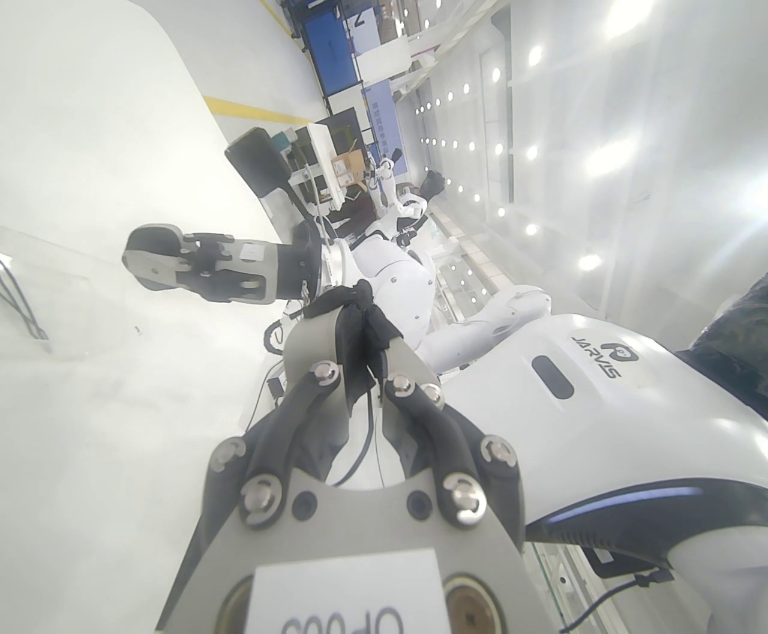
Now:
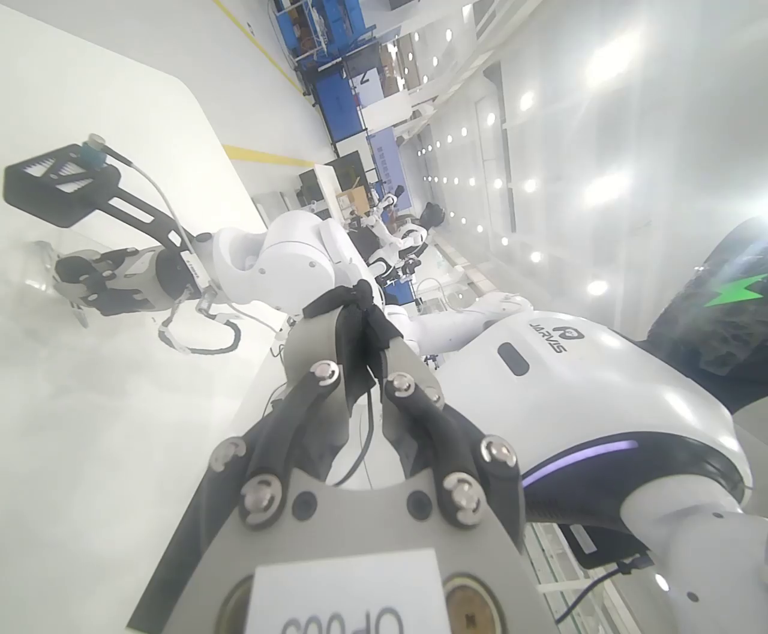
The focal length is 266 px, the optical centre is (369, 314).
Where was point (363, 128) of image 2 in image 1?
[359, 80]
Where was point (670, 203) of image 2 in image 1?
[674, 177]
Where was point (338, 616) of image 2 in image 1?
on the gripper
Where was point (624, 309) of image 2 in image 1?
[613, 284]
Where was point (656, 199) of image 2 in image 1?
[660, 171]
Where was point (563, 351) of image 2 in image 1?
[616, 376]
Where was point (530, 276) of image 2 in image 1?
[524, 249]
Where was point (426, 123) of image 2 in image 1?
[425, 77]
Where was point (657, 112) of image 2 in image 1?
[674, 74]
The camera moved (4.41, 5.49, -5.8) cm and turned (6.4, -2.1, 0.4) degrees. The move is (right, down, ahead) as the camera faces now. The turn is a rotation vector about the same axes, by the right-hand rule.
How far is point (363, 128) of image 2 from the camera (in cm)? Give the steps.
Match in image 1: (359, 80)
Lens distortion: small
Without the rotation = (359, 80) rotated by (-6.4, 2.1, -0.4) degrees = (368, 128)
Shift in x = 368 - 363 = 5 px, too small to triangulate
Depth by eye ≈ 540.2 cm
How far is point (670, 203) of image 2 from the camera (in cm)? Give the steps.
Match in image 1: (674, 177)
Lens distortion: small
Without the rotation = (674, 177) rotated by (-6.4, 2.1, -0.4) degrees = (680, 206)
Shift in x = 680 - 670 = 10 px
Pixels from centre = 680 - 369 = 311 px
Depth = (focal length × move right - pixels from centre × move ahead) / shift = (266 × 4.41 - 311 × (-5.8)) / 10 = (1173.06 - (-1803.8)) / 10 = 2976.86 / 10 = 297.7 cm
